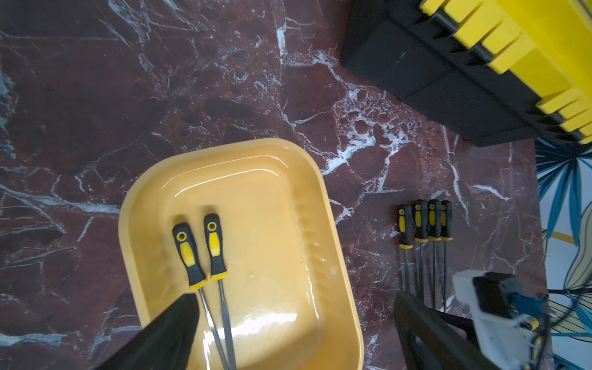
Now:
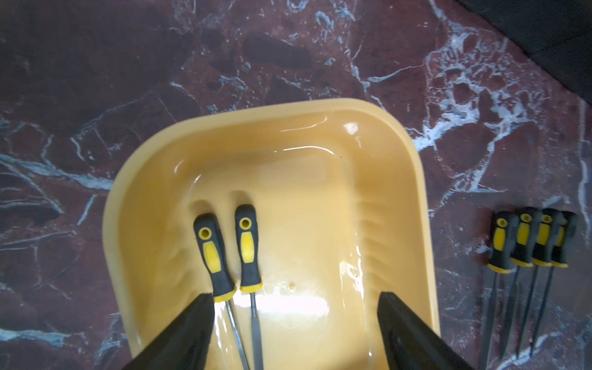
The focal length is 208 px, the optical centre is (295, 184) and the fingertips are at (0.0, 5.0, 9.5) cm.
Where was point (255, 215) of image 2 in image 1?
[219, 220]
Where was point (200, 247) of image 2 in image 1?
[178, 247]
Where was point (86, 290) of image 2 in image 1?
[83, 294]
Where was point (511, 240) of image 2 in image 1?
[409, 223]
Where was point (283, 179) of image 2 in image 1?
[239, 194]
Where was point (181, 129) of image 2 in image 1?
[166, 163]
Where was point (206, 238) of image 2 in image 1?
[182, 240]
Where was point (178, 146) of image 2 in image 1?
[163, 175]
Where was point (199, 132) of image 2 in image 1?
[179, 163]
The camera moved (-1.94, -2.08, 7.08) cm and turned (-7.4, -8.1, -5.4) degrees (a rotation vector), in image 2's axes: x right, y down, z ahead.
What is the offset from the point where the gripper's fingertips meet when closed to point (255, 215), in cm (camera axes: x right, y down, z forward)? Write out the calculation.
In image 1: (219, 220)
Lens distortion: small
Without the rotation = (219, 220) rotated by (7.4, 8.1, 5.4) degrees = (250, 186)
Parallax in y = 186 − 215 = -29 px
Pixels from centre = 186 − 184 = 2 px
Depth = (focal length × move down − pixels from centre × move ahead) / parallax = (208 × (-2.08) − 2 × 7.08) / (-29) = (-432.64 − 14.16) / (-29) = -446.8 / (-29) = 15.4 cm
Right of the camera ≈ -3.0 cm
Down from the camera ≈ 2.1 cm
Offset = (right, down, depth) − fingertips = (-3.0, 2.1, 15.4) − (0.0, 5.0, 9.5) = (-3.0, -2.9, 5.9) cm
If I closed now, would that point be between the fingertips? no
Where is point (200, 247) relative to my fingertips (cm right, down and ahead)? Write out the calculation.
In image 1: (178, 247)
Lens distortion: small
Without the rotation = (178, 247) rotated by (7.4, 8.1, 5.4) degrees = (213, 207)
Parallax in y = 207 − 247 = -40 px
Pixels from centre = 207 − 184 = 23 px
Depth = (focal length × move down − pixels from centre × move ahead) / parallax = (208 × (-2.08) − 23 × 7.08) / (-40) = (-432.64 − 162.84) / (-40) = -595.48 / (-40) = 14.9 cm
Right of the camera ≈ -6.8 cm
Down from the camera ≈ 4.2 cm
Offset = (right, down, depth) − fingertips = (-6.8, 4.2, 14.9) − (0.0, 5.0, 9.5) = (-6.8, -0.8, 5.4) cm
If I closed now, would that point be between the fingertips? no
